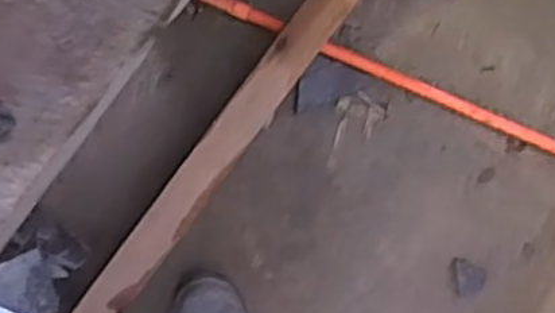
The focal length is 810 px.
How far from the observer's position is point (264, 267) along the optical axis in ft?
4.058

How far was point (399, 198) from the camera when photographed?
1282 mm

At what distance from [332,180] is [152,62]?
12.96 inches

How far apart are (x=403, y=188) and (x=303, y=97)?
215 millimetres

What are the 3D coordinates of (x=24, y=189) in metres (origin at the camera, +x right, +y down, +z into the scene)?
(-0.152, 0.020, 0.484)

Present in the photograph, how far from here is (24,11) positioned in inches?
19.04

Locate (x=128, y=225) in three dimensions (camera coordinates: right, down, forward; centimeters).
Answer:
(-22.0, 10.2, 119.4)

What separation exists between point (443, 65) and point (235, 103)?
359 millimetres

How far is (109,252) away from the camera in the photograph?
1.186 m

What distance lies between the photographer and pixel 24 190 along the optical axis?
0.484 m

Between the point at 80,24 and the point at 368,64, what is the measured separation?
82.0 centimetres

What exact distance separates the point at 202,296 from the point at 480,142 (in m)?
0.500

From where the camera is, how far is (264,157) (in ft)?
4.032

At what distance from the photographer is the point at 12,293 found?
112.9 centimetres

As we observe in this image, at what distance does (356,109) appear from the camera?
126.3 cm

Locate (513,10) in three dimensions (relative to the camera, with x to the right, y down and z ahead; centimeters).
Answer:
(38.4, -23.8, 131.7)

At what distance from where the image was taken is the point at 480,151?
4.259 feet

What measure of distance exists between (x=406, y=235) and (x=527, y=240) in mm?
197
